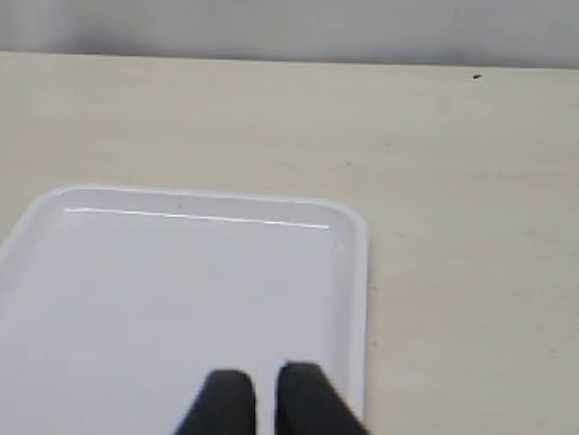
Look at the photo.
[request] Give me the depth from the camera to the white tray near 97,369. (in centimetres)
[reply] 40.0 centimetres
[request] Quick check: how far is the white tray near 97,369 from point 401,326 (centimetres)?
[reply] 15.4 centimetres
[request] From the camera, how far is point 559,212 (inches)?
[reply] 20.6 inches
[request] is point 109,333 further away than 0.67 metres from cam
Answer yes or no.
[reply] no
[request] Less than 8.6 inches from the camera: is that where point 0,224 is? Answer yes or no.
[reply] no
